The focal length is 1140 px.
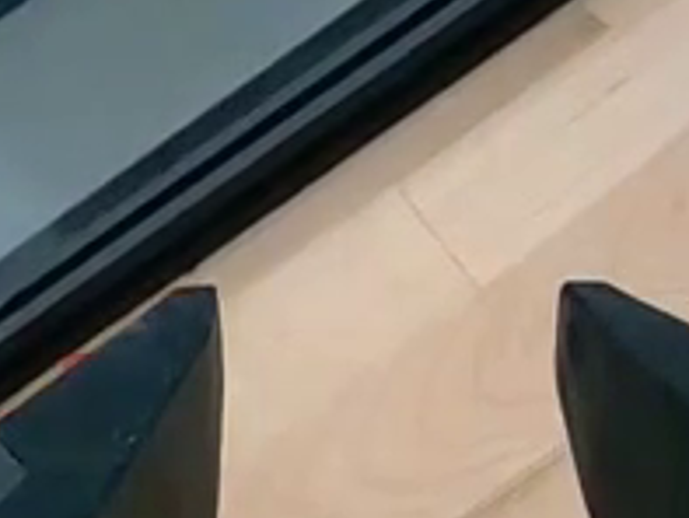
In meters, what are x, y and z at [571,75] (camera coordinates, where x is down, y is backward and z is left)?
(-0.051, -0.312, -0.062)

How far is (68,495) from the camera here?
0.218ft

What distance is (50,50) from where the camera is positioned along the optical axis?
6.637 ft

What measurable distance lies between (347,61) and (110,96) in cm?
160.1

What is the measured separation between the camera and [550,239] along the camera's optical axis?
0.284m

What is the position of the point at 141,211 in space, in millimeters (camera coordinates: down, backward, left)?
(-14, -328, 59)

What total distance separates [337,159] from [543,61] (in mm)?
65

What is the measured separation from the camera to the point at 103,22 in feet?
6.571

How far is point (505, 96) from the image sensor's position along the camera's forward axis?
1.044 feet

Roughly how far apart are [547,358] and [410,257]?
0.051m

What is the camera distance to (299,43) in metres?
1.724

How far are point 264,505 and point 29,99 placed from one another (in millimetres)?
1798

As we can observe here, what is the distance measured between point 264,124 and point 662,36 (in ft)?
0.370

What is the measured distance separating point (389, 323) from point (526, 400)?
44mm

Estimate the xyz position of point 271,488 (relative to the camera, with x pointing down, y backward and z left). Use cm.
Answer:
(5.4, -27.6, 1.8)

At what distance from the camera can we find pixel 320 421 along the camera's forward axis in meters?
0.281

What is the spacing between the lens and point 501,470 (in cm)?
25.4

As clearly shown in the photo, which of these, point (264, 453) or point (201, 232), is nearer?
point (264, 453)

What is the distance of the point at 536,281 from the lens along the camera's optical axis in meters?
0.278
